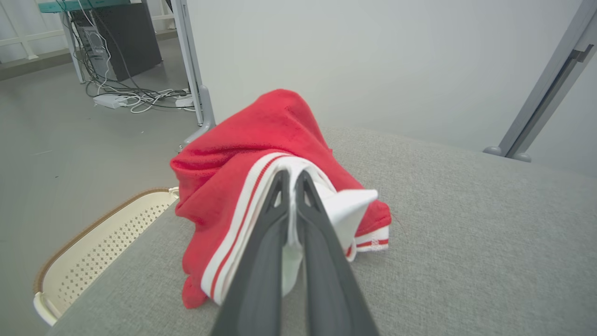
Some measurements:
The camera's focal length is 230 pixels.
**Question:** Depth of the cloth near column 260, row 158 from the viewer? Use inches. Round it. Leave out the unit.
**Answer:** 5

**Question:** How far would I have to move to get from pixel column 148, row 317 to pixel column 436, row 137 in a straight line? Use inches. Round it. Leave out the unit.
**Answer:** 27

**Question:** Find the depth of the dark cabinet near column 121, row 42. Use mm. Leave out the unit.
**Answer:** 1460

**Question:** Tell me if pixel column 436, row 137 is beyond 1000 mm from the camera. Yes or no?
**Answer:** No

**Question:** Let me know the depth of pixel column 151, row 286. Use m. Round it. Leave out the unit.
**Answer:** 0.18

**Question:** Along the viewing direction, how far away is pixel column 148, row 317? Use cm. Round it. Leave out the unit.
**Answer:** 16

